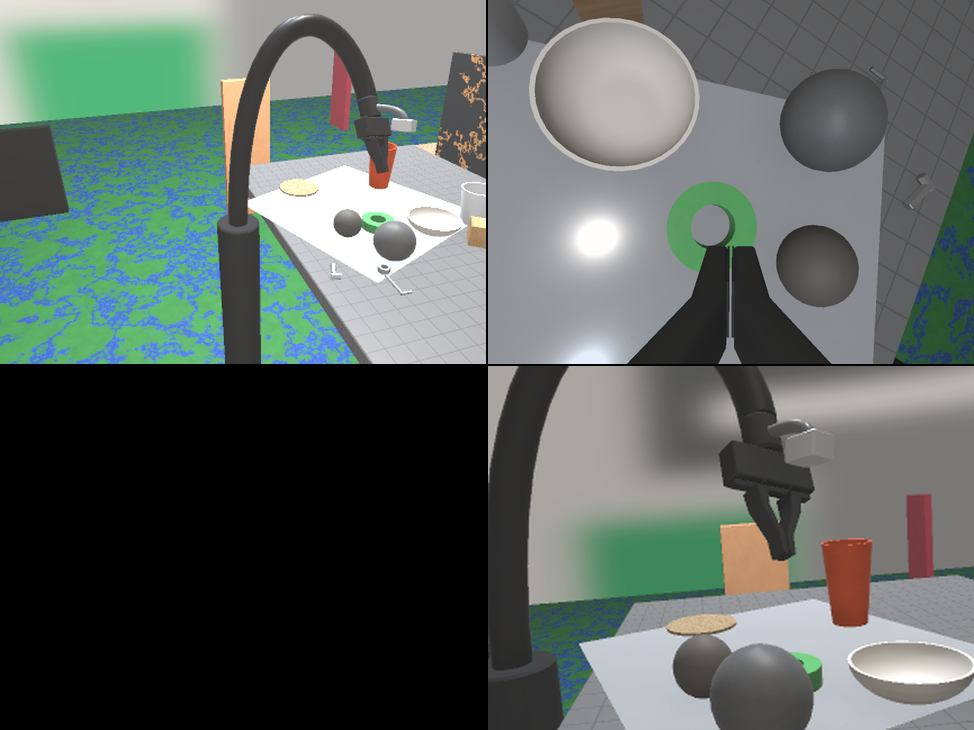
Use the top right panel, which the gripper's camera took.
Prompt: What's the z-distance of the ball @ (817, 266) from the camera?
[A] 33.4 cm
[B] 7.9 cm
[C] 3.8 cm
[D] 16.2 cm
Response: [D]

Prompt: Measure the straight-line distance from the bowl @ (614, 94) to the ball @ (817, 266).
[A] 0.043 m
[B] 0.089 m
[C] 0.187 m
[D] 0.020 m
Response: [C]

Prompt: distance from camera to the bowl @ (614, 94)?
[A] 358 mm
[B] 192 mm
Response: [B]

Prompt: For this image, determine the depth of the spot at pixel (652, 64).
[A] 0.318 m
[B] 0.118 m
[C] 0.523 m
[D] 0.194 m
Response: [D]

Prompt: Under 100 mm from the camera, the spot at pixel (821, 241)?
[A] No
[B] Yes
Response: [A]

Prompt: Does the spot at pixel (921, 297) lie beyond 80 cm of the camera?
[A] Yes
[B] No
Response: [A]

